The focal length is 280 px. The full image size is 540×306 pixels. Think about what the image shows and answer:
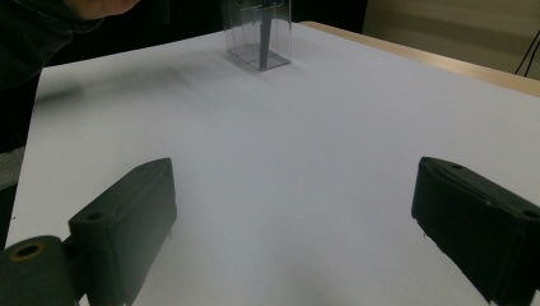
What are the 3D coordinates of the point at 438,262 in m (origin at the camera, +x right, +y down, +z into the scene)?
(0.101, 0.065, 0.164)

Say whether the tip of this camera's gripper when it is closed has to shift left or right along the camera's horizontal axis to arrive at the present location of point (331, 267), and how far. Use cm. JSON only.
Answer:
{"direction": "right", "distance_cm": 2.9}

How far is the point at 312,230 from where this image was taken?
0.19m

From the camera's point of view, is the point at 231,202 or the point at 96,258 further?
the point at 231,202

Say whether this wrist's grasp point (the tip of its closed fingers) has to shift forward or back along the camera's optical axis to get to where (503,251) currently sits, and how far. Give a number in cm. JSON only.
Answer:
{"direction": "back", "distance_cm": 4.9}

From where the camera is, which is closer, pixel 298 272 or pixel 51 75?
pixel 298 272

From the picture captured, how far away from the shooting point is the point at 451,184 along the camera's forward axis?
77mm

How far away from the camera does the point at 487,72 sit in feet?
1.33

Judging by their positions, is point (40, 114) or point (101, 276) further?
point (40, 114)

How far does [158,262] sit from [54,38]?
1.007ft

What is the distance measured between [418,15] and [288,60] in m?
1.34

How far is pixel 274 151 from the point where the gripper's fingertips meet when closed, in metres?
0.15

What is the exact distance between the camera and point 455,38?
1.31 meters

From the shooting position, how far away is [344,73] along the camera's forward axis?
387mm

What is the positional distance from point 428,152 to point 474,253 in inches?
7.66

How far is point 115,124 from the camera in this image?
1.054 ft

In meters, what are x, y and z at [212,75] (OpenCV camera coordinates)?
(-0.086, -0.115, 0.413)

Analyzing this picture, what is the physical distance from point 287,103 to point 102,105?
24.4 centimetres

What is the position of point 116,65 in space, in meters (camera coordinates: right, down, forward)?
(-0.269, -0.152, 0.483)

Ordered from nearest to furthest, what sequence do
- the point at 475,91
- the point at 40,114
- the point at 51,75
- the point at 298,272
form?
1. the point at 298,272
2. the point at 475,91
3. the point at 40,114
4. the point at 51,75

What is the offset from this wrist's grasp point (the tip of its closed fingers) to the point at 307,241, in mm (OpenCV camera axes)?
(16, 52, 70)

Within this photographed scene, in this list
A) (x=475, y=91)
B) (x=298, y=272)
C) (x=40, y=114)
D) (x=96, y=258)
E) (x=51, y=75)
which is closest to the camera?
(x=96, y=258)

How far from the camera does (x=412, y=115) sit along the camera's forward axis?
29.2 cm

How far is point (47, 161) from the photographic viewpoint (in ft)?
0.90

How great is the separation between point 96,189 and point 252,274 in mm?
161

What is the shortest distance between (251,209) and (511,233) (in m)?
0.16

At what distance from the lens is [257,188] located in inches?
8.83
